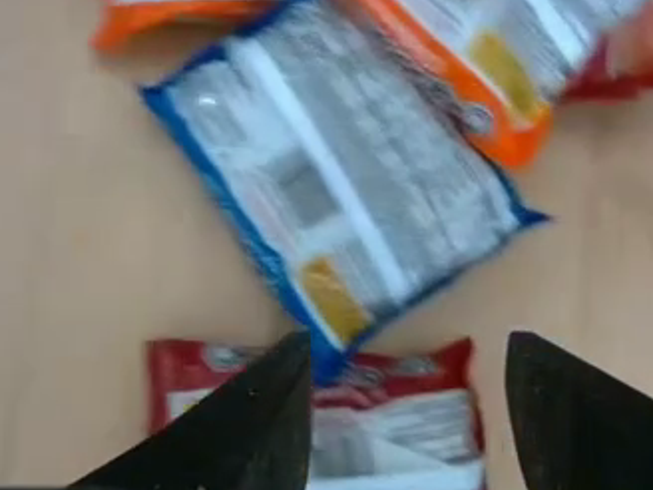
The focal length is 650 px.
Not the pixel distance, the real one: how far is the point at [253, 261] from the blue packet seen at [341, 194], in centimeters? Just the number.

5.6

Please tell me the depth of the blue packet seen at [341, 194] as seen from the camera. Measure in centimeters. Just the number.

24.4

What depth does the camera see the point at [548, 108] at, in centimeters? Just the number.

24.8

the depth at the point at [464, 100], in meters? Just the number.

0.241

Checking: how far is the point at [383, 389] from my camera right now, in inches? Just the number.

10.2

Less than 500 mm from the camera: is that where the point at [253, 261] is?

Yep.

